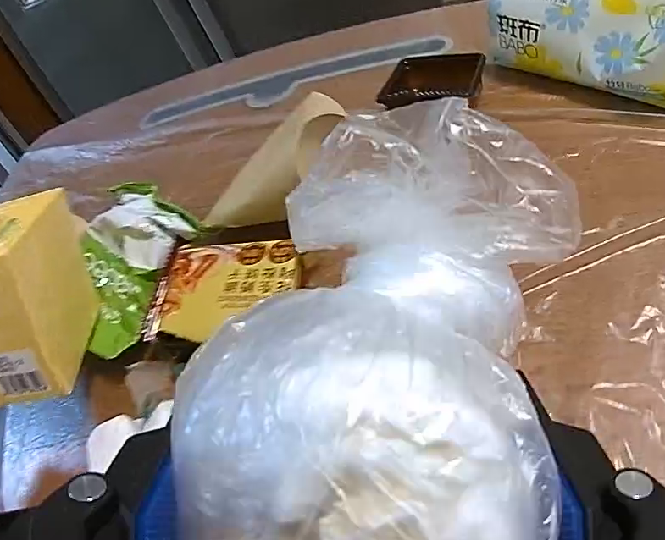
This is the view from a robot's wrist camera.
Estimate the camera's range to the dark tray. No need to be exact. about 0.29 meters
Does the flowered tissue pack appear closer to the camera than pixel (558, 355) in this picture? (Y/N) N
